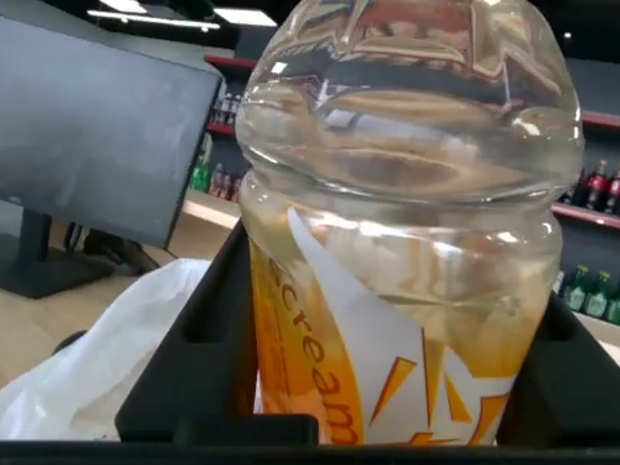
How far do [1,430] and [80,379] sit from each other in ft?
0.25

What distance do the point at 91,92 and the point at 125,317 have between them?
41.6 centimetres

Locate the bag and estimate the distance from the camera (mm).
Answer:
(89,375), 388 mm

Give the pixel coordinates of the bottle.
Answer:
(399,258)

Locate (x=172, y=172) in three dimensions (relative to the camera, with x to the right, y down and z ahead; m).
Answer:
(-0.207, -0.091, 0.654)

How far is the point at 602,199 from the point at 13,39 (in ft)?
6.02

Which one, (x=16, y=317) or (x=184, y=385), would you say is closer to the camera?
(x=184, y=385)

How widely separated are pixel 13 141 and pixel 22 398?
0.50m

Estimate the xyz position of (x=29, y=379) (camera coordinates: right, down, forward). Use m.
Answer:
(-0.218, 0.114, 0.340)

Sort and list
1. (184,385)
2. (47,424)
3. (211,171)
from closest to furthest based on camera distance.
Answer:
(184,385) < (47,424) < (211,171)

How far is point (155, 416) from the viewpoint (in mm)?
64

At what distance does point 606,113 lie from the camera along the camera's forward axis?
174.5 centimetres

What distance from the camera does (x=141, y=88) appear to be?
664 mm

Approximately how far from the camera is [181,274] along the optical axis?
18.78 inches

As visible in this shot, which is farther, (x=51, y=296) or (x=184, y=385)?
(x=51, y=296)

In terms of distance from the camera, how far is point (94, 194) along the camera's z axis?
2.179ft

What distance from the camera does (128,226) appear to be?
65.2 cm

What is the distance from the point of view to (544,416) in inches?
2.66

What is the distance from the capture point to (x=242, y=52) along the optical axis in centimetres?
276.0
